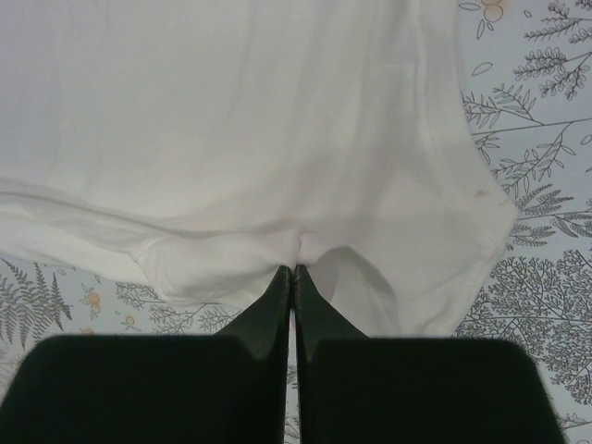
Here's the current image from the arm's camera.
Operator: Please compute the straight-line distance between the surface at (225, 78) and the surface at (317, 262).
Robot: 145 millimeters
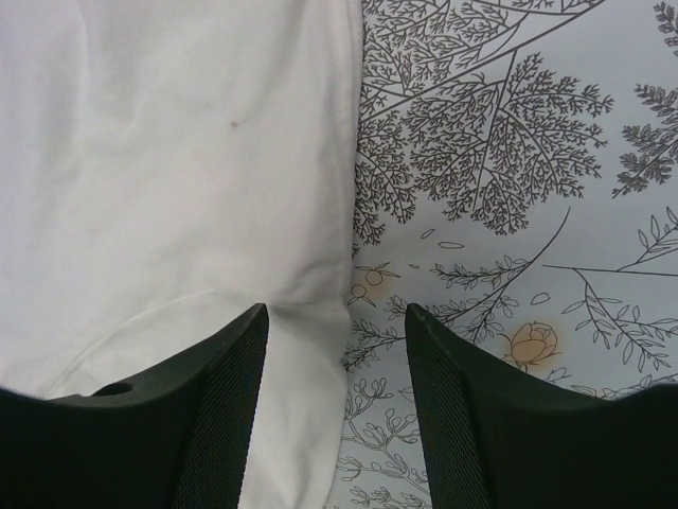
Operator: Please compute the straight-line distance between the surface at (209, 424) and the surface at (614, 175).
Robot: 140 millimeters
